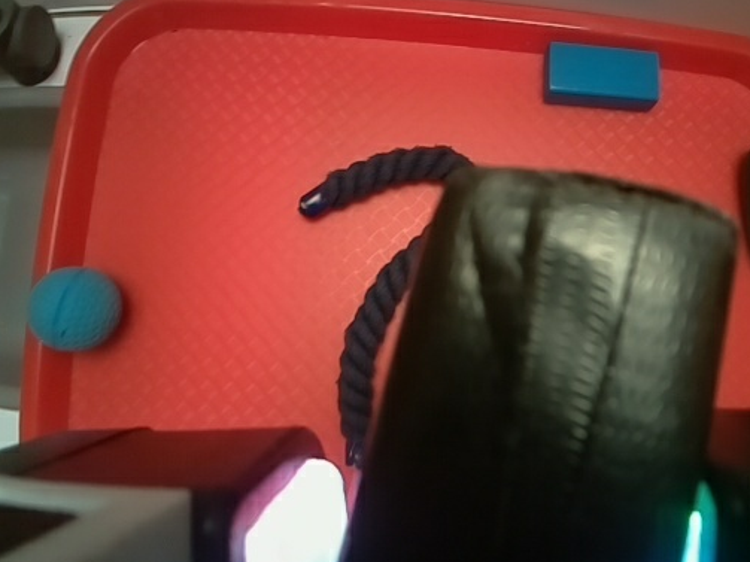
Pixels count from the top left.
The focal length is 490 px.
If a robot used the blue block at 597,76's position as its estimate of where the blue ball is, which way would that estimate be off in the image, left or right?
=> right
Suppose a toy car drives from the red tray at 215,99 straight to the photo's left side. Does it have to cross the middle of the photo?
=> no
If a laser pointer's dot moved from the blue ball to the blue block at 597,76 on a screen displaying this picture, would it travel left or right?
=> right
